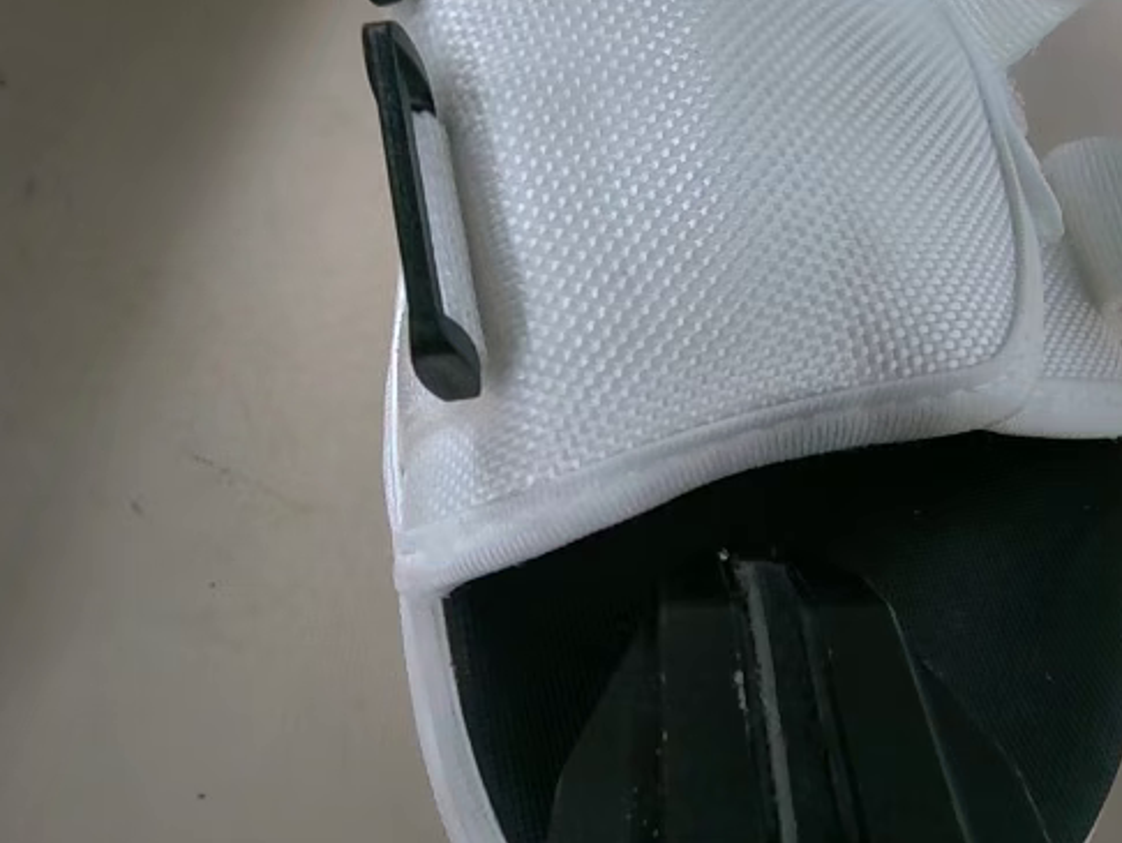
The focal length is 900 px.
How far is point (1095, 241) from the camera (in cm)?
11.8
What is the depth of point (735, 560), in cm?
8.8
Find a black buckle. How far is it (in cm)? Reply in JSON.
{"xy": [446, 359], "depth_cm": 7.5}
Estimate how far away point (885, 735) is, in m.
0.062
